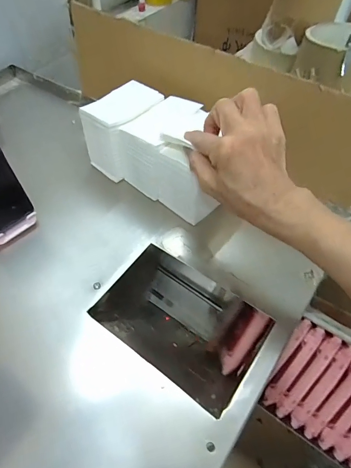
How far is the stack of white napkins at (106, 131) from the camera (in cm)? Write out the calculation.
Opposite edges: (135, 80), (92, 165)
Physical size ≈ 14.5 cm
Size in pixels = √((135 - 92)² + (165 - 80)²) = 95 px
Focal length ≈ 320 px
Depth = focal length · physical size / size in pixels = 320 · 14.5 / 95 = 48.8 cm
